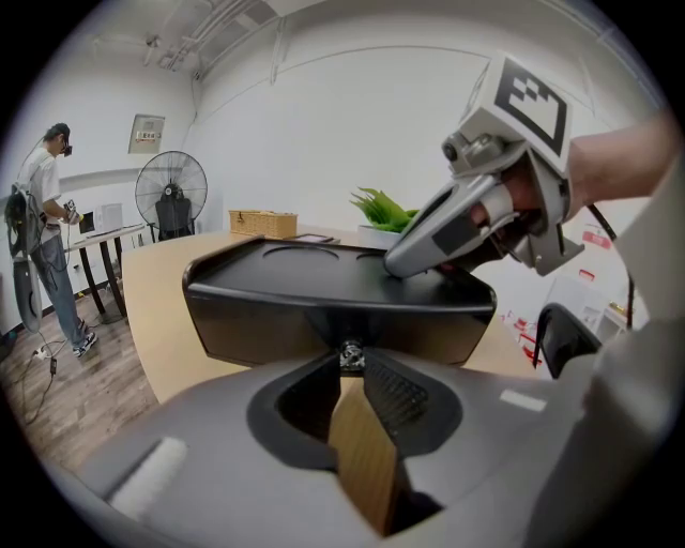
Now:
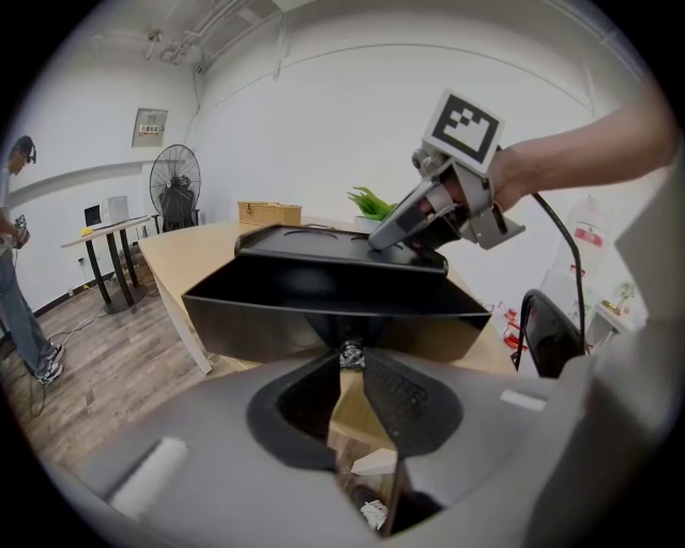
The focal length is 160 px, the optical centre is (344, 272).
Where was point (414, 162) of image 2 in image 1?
[447, 150]
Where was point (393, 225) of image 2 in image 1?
[427, 242]
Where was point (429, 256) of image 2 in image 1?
[468, 283]
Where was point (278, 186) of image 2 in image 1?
[275, 194]
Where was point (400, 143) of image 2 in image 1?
[402, 147]
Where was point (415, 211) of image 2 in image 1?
[464, 222]
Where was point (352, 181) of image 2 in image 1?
[352, 188]
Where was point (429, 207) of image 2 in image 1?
[484, 216]
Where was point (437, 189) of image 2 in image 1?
[497, 191]
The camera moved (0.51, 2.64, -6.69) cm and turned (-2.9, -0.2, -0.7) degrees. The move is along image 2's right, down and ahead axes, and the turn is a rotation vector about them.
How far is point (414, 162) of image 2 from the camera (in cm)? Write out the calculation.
Same point in image 1: (447, 150)
Lens distortion: too large to triangulate
Depth ≈ 16.8 cm
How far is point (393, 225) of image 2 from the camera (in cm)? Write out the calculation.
Same point in image 1: (427, 242)
Lens distortion: too large to triangulate
Depth ≈ 16.8 cm
